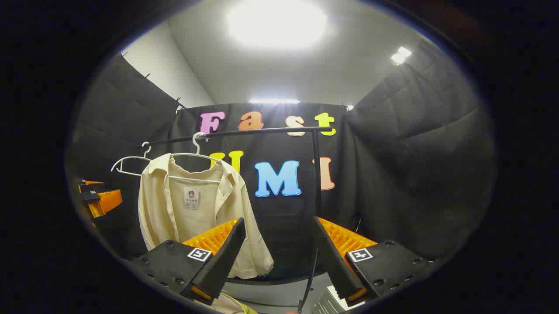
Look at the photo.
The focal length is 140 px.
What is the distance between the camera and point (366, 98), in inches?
Approximately 33.0 in.
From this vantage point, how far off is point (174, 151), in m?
About 1.005 m from the camera.
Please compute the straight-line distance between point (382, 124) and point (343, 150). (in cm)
My estimate is 45.6 cm.
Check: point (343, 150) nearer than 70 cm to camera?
no
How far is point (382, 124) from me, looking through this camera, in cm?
69.9 cm from the camera.
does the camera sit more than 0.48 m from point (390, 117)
yes
